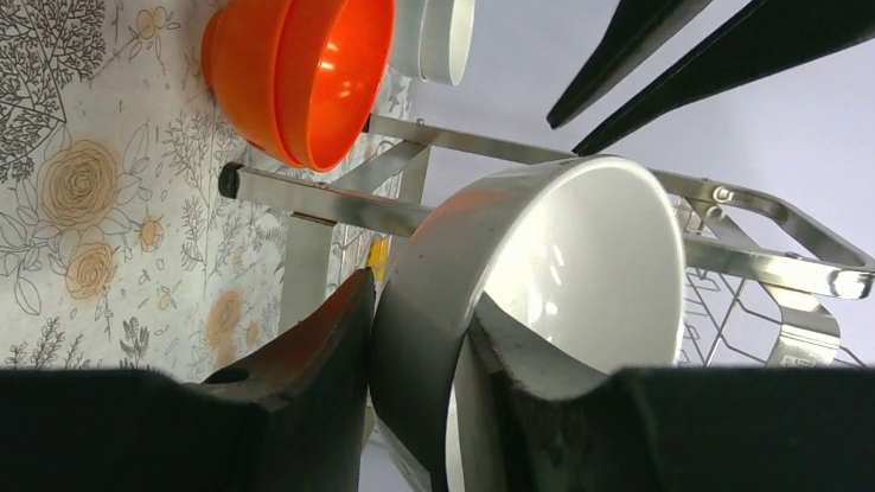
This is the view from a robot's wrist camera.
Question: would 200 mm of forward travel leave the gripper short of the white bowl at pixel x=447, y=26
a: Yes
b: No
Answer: a

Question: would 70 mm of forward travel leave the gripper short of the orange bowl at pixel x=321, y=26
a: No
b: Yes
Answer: b

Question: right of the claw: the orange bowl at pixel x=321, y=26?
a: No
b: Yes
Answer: a

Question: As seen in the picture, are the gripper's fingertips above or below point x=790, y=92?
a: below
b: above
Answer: a

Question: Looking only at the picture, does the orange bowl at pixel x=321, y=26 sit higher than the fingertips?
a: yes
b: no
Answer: a

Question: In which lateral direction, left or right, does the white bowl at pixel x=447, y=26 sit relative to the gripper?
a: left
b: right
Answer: b

